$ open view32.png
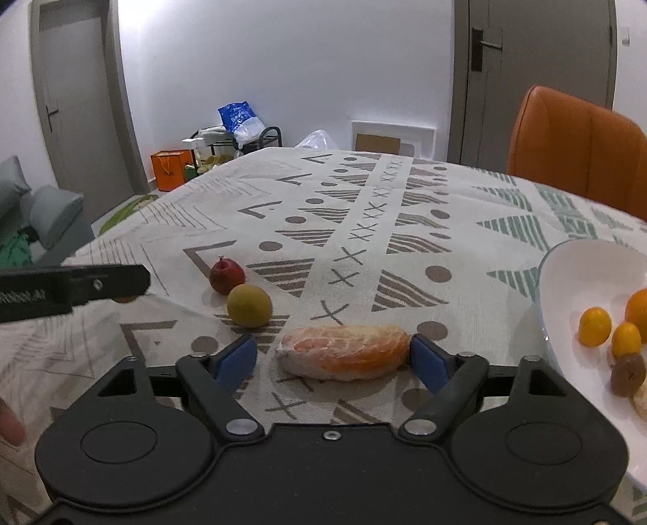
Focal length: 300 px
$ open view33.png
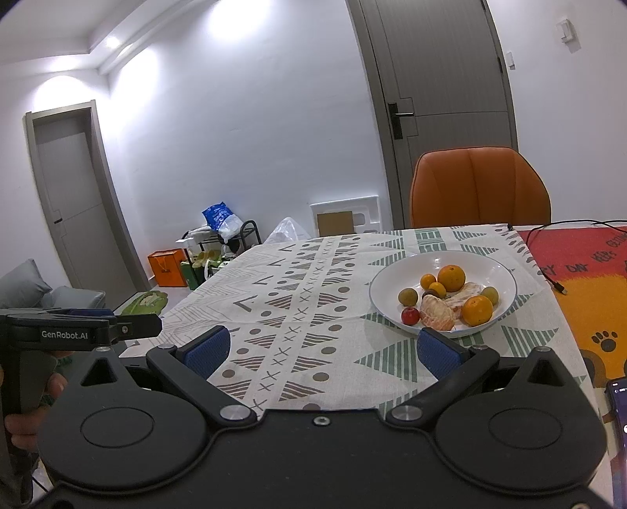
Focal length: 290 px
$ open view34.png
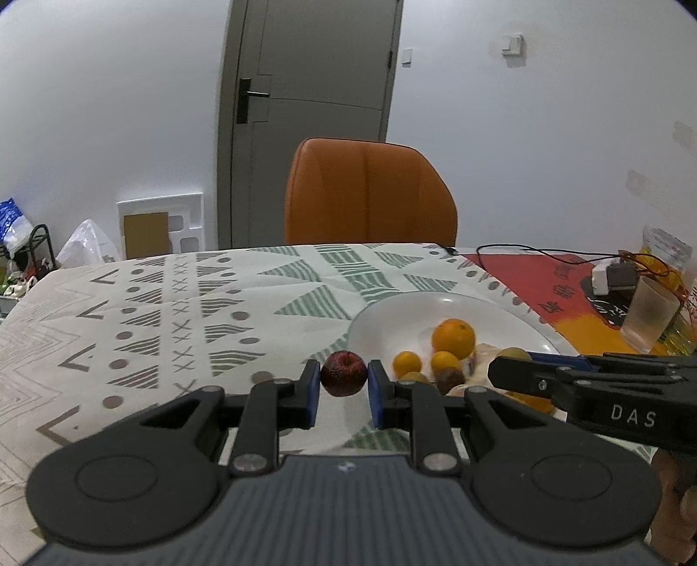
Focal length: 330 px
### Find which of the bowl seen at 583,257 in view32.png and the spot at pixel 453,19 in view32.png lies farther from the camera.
The spot at pixel 453,19 in view32.png

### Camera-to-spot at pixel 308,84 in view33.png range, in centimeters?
162.8 centimetres

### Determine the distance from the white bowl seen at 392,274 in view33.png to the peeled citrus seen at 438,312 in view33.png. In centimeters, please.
12.5 centimetres

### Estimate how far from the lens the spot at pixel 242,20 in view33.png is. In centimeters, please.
149.6 centimetres

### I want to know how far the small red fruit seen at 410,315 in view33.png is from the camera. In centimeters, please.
35.0 centimetres

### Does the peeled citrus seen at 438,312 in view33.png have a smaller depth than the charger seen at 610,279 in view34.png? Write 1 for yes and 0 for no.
1

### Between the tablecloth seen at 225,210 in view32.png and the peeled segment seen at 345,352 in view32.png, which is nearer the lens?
The peeled segment

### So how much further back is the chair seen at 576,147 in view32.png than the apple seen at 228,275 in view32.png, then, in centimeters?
25.5 centimetres

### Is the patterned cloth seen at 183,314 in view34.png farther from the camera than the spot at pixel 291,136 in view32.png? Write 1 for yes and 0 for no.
0

